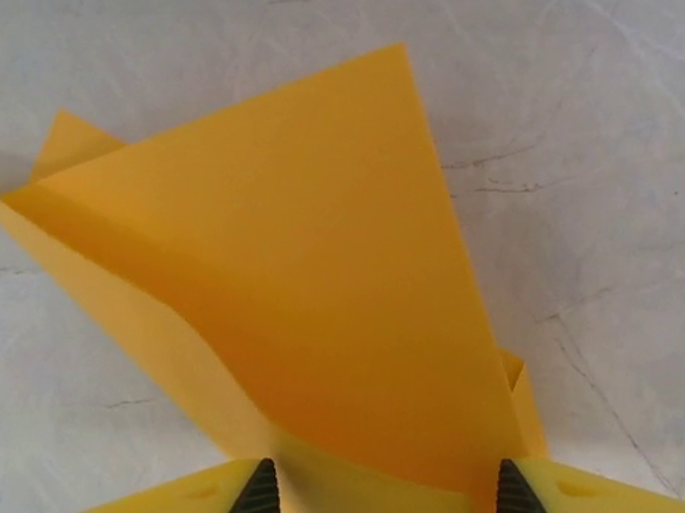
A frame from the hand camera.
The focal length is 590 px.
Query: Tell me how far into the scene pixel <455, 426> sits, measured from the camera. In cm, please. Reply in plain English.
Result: It's roughly 10 cm from the lens.
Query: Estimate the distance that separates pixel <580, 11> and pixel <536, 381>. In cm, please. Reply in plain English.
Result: About 7 cm.
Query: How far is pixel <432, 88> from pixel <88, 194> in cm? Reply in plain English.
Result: 6 cm
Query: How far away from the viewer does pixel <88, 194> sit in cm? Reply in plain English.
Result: 11 cm.
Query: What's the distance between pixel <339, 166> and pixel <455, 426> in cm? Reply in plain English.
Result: About 5 cm, straight-line.
